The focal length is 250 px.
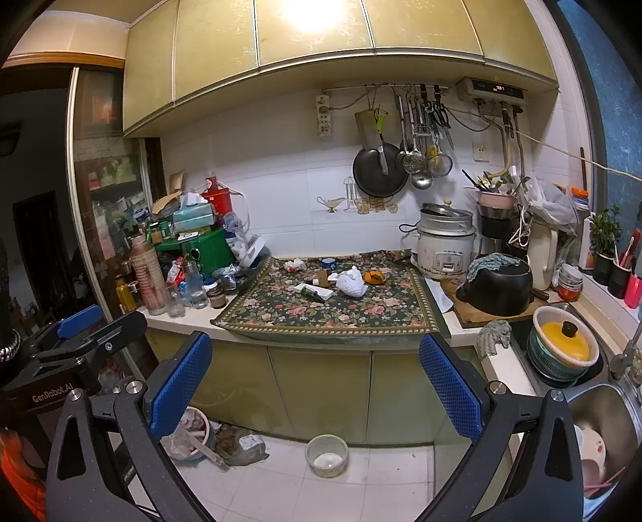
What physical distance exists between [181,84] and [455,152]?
1224mm

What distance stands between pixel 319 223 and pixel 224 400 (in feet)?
3.186

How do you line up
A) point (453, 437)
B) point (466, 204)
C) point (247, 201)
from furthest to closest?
point (247, 201)
point (466, 204)
point (453, 437)

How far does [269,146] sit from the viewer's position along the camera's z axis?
105.1 centimetres

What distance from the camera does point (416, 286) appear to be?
888mm

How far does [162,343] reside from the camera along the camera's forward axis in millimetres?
916

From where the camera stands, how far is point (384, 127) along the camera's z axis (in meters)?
0.889

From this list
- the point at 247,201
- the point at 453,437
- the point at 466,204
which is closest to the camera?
the point at 453,437

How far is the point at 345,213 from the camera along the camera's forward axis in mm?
1111

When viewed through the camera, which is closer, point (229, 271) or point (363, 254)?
point (229, 271)

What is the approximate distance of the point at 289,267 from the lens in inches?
44.66

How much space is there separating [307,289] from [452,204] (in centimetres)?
76.6

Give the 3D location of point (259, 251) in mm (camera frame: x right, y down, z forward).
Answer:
(-243, -61, 1098)

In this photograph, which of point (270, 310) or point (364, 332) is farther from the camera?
point (270, 310)

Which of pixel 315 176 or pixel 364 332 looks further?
pixel 315 176

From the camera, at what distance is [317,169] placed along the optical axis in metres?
1.057

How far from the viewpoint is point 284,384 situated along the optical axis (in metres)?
0.831

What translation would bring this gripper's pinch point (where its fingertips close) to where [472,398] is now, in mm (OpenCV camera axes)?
(56, 11, -64)

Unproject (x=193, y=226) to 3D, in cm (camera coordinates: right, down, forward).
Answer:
(-54.6, -17.4, 101.9)

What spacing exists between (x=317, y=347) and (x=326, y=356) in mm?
59

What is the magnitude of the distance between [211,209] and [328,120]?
0.649 m

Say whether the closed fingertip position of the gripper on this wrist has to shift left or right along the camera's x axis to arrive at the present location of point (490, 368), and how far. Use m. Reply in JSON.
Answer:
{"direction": "right", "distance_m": 0.436}

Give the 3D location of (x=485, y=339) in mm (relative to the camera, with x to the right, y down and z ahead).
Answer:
(462, 200, 521)

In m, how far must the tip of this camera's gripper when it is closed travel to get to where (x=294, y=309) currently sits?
0.721

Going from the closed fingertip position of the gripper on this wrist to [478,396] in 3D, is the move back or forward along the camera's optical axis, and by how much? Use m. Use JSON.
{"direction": "back", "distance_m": 0.065}

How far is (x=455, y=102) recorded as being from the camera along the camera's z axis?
2.564ft

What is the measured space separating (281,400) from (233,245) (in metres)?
0.713
